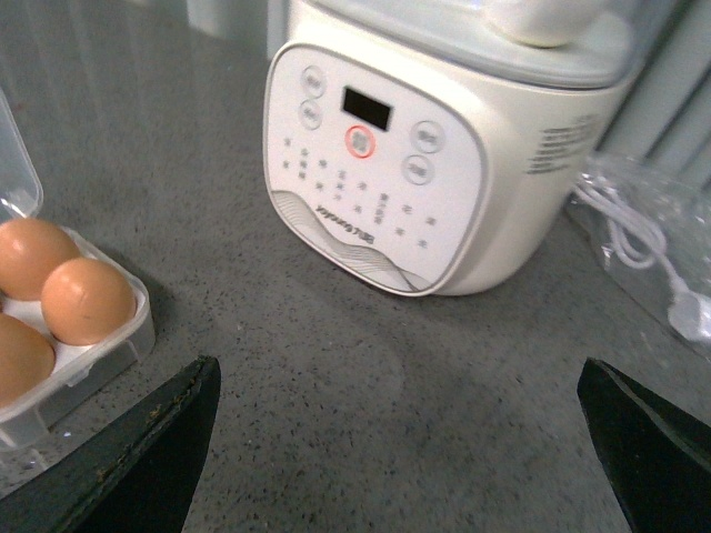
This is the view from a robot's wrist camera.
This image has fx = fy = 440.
The white appliance @ (430, 138) is positioned to the gripper's right.
For the arm to point straight at the white appliance @ (430, 138), its up/down shift in the gripper's own frame is 1.9 centimetres up.
Ignoring sideways offset, the white appliance @ (430, 138) is ahead of the fingertips along the approach axis by 14.3 centimetres.
